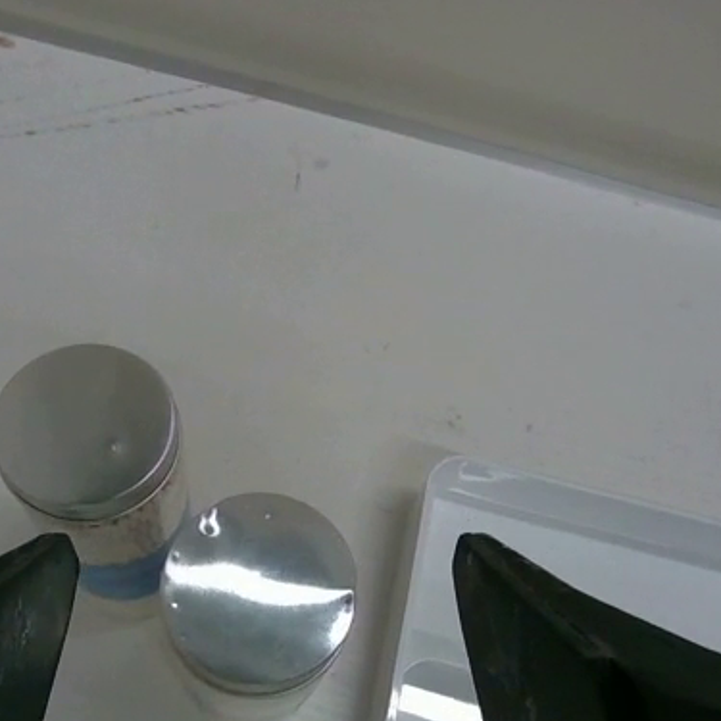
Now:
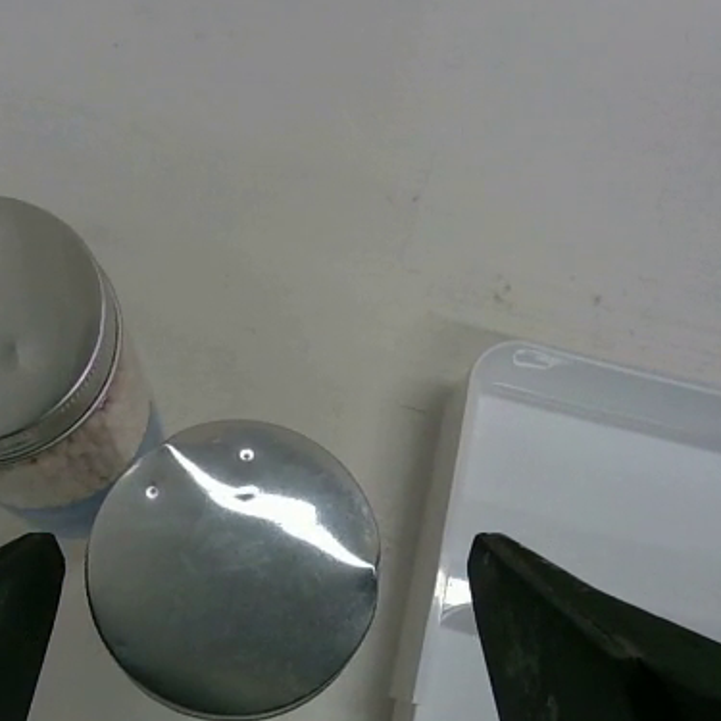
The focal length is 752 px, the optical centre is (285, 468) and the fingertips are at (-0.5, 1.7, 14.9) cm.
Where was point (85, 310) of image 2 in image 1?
[160, 423]
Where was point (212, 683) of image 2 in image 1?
[243, 663]
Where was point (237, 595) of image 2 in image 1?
[261, 605]
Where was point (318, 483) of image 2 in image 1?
[316, 533]
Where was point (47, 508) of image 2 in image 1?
[111, 565]
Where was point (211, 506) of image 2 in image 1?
[246, 545]
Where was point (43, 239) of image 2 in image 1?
[136, 375]
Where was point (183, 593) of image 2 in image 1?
[225, 603]
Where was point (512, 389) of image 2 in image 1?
[461, 494]
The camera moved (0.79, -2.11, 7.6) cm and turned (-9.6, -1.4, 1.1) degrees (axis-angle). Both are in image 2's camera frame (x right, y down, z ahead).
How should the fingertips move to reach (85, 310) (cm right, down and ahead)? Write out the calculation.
In image 1: (160, 423)
Lens distortion: small
Without the rotation = (160, 423) rotated by (9.6, 1.4, -1.1) degrees = (174, 297)
Shift in x = 174 - 85 = 89 px
Pixels from centre = 174 - 285 = -111 px
Depth = (focal length * move right - pixels from centre * move ahead) / shift = (752 * 0.79 - (-111) * 7.6) / 89 = (594.08 - (-843.6)) / 89 = 1437.68 / 89 = 16.2 cm
Right of the camera = (x - centre x) * depth / focal length = (85 - 285) * 16.2 / 752 = -4.3 cm
Down from the camera = (y - centre y) * depth / focal length = (310 - 468) * 16.2 / 752 = -3.4 cm
From the fingertips = (right, down, depth) - fingertips = (-4.3, -3.4, 16.2) - (-0.5, 1.7, 14.9) = (-3.8, -5.1, 1.3) cm
Between the fingers? no
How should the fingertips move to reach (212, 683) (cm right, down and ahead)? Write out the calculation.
In image 1: (243, 663)
Lens distortion: small
Without the rotation = (243, 663) rotated by (9.6, 1.4, -1.1) degrees = (265, 533)
Shift in y = 533 - 683 = -150 px
Pixels from centre = 533 - 468 = 65 px
Depth = (focal length * move down - pixels from centre * move ahead) / shift = (752 * (-2.11) - 65 * 7.6) / (-150) = (-1586.72 - 494) / (-150) = -2080.72 / (-150) = 13.9 cm
Right of the camera = (x - centre x) * depth / focal length = (212 - 285) * 13.9 / 752 = -1.3 cm
Down from the camera = (y - centre y) * depth / focal length = (683 - 468) * 13.9 / 752 = 4.0 cm
From the fingertips = (right, down, depth) - fingertips = (-1.3, 4.0, 13.9) - (-0.5, 1.7, 14.9) = (-0.8, 2.3, -1.0) cm
Between the fingers? yes
